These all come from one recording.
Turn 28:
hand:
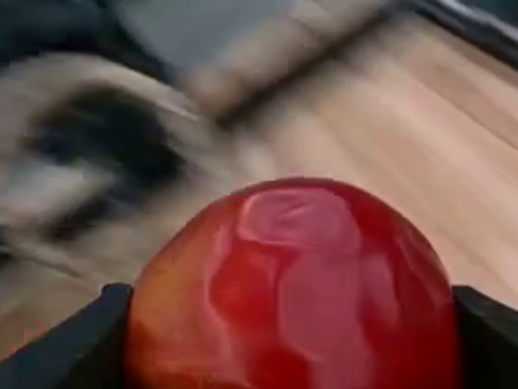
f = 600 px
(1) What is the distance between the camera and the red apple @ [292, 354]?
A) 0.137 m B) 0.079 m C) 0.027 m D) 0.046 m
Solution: B
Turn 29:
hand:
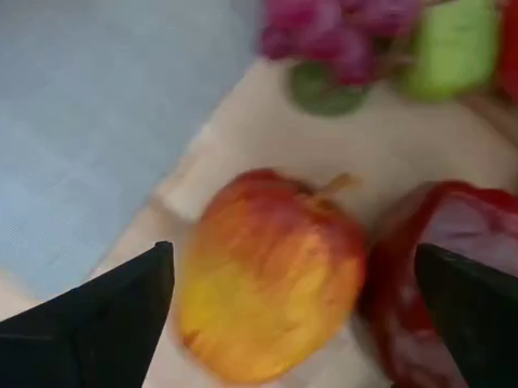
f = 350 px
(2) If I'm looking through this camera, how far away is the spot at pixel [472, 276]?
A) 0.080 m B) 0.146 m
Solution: A
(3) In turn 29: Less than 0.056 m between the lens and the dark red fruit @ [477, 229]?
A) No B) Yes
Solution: A
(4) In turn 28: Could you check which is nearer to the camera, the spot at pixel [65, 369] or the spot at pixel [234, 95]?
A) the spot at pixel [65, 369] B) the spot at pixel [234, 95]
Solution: A
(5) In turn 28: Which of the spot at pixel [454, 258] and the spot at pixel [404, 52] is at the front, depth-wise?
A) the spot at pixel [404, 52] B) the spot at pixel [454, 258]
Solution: B
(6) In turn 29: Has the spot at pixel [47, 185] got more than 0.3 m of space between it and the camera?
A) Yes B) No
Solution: B
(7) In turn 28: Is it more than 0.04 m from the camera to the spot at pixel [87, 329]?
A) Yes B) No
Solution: A
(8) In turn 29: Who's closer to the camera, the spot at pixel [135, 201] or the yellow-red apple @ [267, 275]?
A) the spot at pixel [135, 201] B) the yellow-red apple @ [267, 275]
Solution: B
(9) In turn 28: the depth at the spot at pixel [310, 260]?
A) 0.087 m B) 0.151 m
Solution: A
